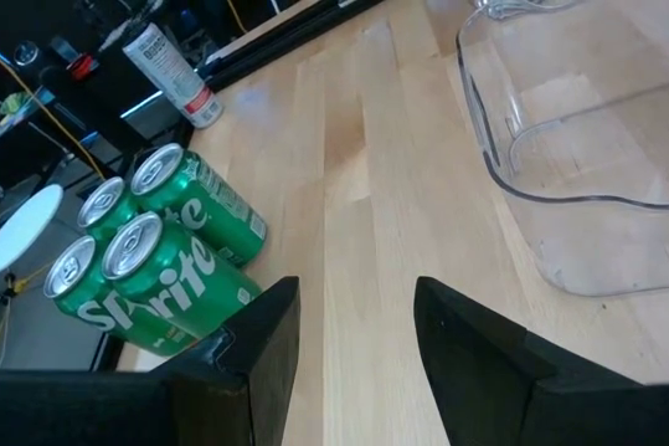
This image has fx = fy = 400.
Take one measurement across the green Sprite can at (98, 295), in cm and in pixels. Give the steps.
True span ~ 11.6 cm
Endpoints: (59, 257), (157, 354)
Span in the image = sqrt((157 - 59)**2 + (354 - 257)**2) = 138 px
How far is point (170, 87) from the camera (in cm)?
57.9
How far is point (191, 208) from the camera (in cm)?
32.8
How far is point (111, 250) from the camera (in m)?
0.29
